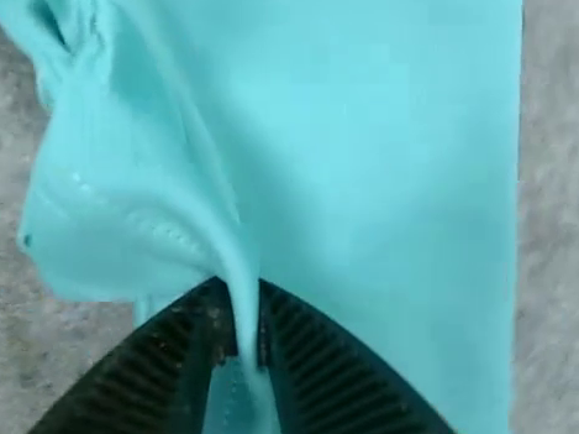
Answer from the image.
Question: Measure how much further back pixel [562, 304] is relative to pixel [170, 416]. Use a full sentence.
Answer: Along the optical axis, pixel [562, 304] is offset behind pixel [170, 416] by 100 mm.

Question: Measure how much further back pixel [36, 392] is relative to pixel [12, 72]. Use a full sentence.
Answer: Along the optical axis, pixel [36, 392] is offset behind pixel [12, 72] by 42 mm.

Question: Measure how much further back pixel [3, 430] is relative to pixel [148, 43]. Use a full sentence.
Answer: Along the optical axis, pixel [3, 430] is offset behind pixel [148, 43] by 61 mm.

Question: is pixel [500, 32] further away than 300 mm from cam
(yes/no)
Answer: No.

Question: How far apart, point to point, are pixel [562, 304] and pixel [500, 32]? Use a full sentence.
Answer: The Euclidean distance from pixel [562, 304] to pixel [500, 32] measures 95 mm.

